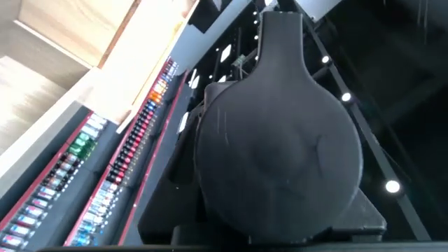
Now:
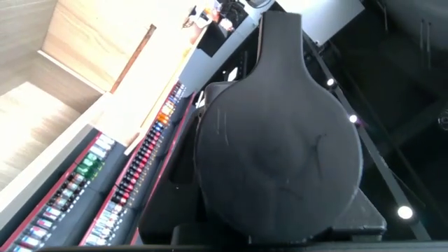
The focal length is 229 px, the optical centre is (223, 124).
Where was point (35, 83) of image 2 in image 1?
[13, 57]
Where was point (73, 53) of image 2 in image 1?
[54, 23]
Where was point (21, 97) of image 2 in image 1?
out of view
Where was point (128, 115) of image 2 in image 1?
[118, 91]
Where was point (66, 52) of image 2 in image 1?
[46, 22]
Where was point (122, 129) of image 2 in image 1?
[113, 107]
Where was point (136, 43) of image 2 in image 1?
[123, 12]
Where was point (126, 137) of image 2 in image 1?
[117, 115]
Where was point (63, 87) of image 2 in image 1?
[46, 61]
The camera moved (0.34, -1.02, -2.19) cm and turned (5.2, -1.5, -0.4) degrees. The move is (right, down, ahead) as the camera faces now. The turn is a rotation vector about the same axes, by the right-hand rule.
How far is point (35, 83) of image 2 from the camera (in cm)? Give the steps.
Same point in image 1: (13, 57)
Lens distortion: small
Corrected for the turn = (13, 57) rotated by (-5.2, 1.5, 0.4) degrees = (29, 79)
Shift in x = 29 - 35 = -6 px, too small to triangulate
Estimated depth ≈ 69.4 cm
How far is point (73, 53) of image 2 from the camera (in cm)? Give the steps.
Same point in image 1: (54, 23)
Lens distortion: small
Corrected for the turn = (54, 23) rotated by (-5.2, 1.5, 0.4) degrees = (69, 47)
Shift in y = 47 - 53 = -6 px, too small to triangulate
Estimated depth ≈ 71.6 cm
